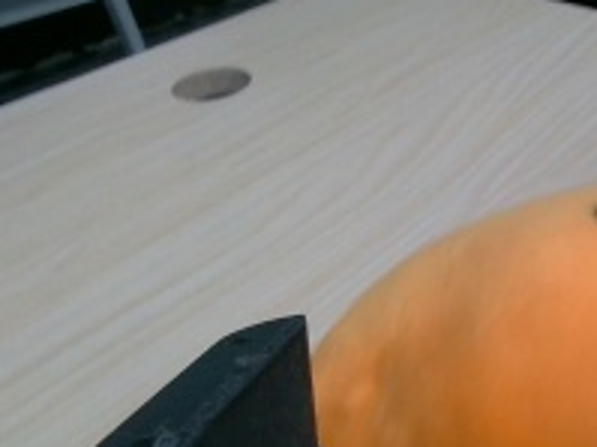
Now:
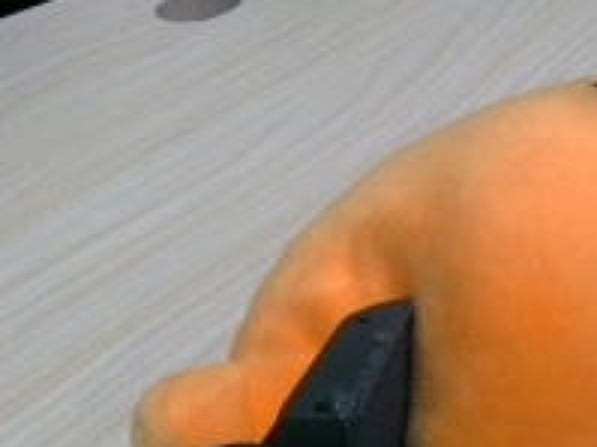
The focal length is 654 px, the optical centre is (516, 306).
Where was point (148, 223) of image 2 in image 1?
[177, 294]
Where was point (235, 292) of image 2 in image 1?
hidden
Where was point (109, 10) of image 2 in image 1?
[128, 89]
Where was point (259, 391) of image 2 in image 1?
out of view
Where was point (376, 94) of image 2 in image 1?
[377, 172]
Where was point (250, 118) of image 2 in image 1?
[264, 195]
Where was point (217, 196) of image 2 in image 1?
[238, 268]
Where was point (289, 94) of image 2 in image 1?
[299, 172]
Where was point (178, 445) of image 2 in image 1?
out of view
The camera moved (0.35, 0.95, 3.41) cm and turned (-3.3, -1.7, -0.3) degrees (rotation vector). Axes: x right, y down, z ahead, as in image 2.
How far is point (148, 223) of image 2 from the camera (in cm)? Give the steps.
In image 1: (177, 294)
Lens distortion: small
With the camera's turn undone = (177, 294) rotated by (3.3, 1.7, 0.3) degrees = (201, 255)
Parallax in x = 201 - 148 = 53 px
Pixels from centre = 201 - 516 = -315 px
Depth = (focal length * move right - pixels from centre * move ahead) / parallax = (654 * 0.35 - (-315) * 3.41) / 53 = (228.9 - (-1074.15)) / 53 = 1303.05 / 53 = 24.6 cm
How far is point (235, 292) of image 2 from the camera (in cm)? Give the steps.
In image 1: hidden, so can't triangulate
Depth ≈ 22.2 cm
